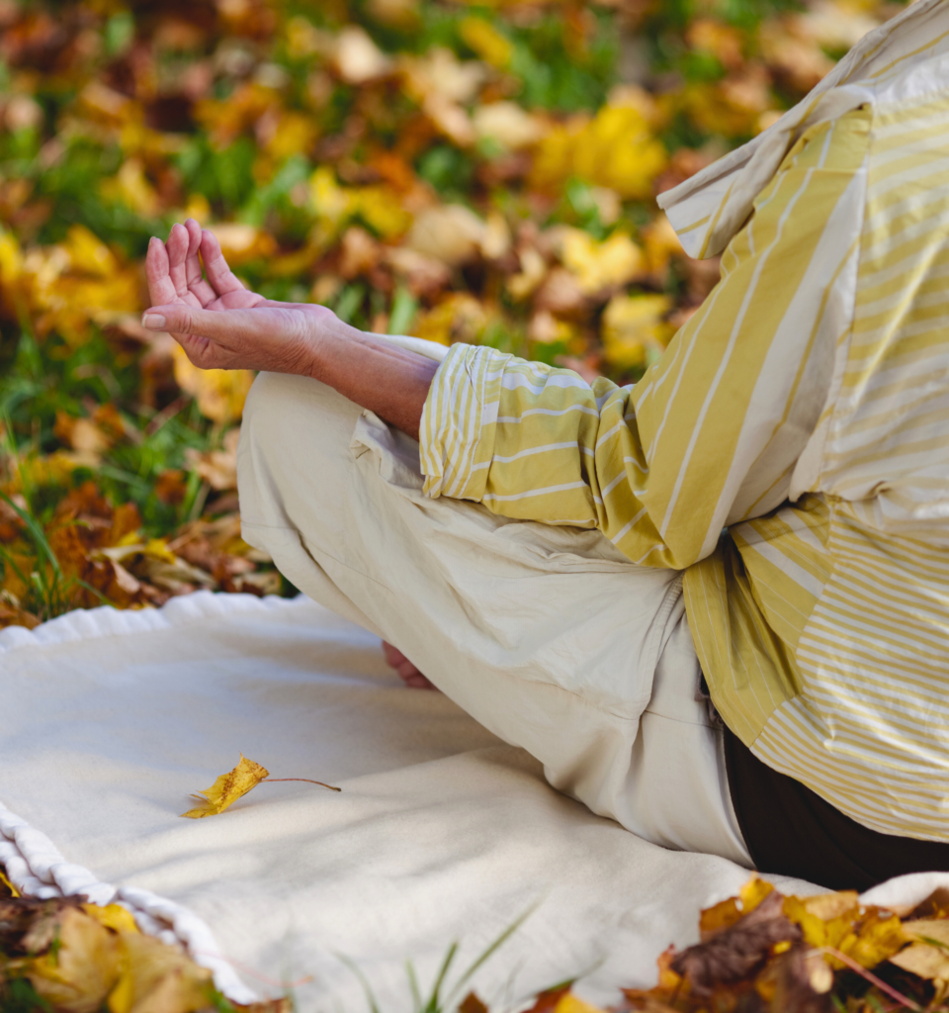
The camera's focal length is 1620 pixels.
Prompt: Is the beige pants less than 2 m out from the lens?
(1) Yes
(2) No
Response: 1

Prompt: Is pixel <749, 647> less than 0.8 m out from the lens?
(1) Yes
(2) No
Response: 2

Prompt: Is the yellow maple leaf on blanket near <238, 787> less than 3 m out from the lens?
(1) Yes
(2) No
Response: 1

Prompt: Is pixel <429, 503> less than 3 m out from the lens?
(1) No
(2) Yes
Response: 2

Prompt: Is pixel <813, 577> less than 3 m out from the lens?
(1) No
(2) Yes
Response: 2

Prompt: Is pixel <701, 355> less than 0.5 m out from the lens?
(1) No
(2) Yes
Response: 1

